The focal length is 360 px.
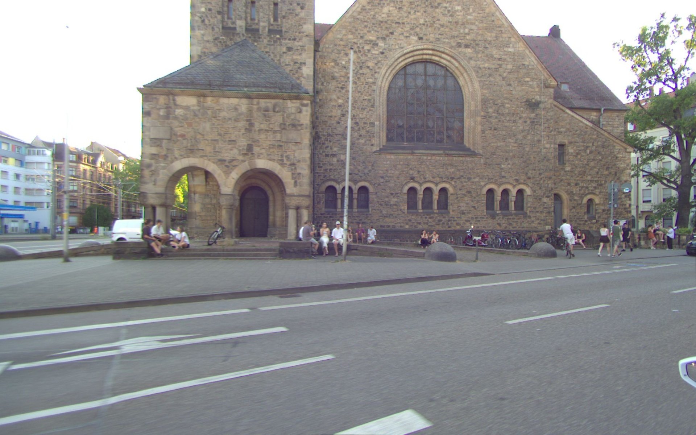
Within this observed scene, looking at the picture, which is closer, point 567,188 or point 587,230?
point 587,230

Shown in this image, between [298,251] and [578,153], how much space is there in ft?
73.3

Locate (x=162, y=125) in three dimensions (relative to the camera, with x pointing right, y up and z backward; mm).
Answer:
(-7831, 3759, -14817)

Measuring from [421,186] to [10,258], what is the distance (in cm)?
2014

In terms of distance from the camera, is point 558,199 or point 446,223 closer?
point 446,223

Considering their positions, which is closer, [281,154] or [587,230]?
[281,154]

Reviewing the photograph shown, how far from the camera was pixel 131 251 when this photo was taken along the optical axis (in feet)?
42.9

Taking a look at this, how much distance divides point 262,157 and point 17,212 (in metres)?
90.5

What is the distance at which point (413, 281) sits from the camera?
9.68m

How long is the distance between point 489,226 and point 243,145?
1642 cm

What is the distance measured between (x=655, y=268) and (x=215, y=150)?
17128 mm

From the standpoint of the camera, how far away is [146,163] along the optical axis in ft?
48.5

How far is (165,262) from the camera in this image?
11686mm

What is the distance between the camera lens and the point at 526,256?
16.6 metres

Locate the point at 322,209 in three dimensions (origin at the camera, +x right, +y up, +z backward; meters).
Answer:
(-1.78, 0.65, -22.55)

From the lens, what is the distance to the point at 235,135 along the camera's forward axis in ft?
49.7

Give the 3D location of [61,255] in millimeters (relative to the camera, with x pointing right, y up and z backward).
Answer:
(-10156, -1202, -12527)

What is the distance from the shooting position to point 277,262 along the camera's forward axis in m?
11.9

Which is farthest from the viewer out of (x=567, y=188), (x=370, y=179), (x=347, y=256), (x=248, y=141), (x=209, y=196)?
(x=567, y=188)

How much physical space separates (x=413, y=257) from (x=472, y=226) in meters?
10.7

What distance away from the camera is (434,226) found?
2310 centimetres

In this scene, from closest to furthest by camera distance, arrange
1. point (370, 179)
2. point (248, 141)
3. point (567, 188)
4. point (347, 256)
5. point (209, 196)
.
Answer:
point (347, 256) < point (248, 141) < point (209, 196) < point (370, 179) < point (567, 188)

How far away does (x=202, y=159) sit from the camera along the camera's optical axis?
1501 centimetres
